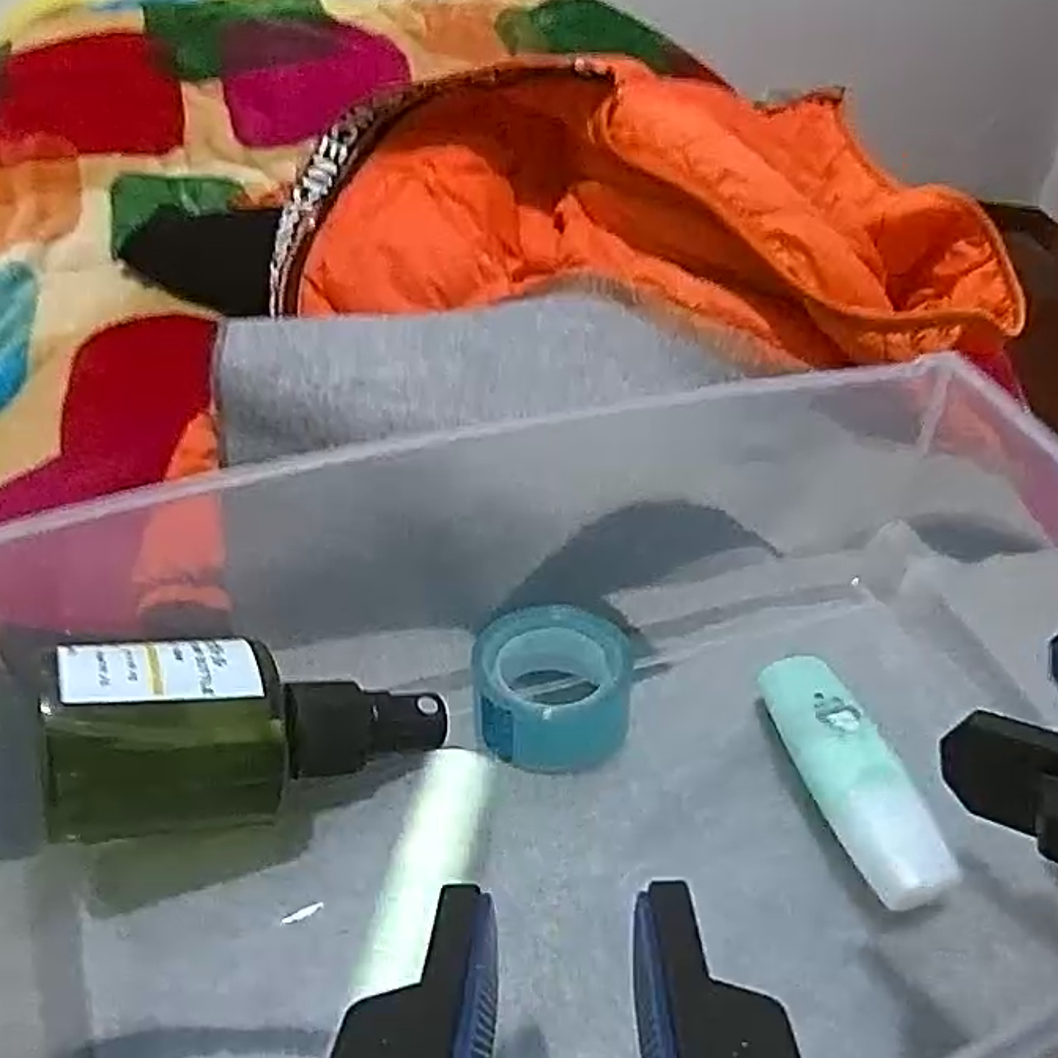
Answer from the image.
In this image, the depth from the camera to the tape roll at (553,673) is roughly nine inches.
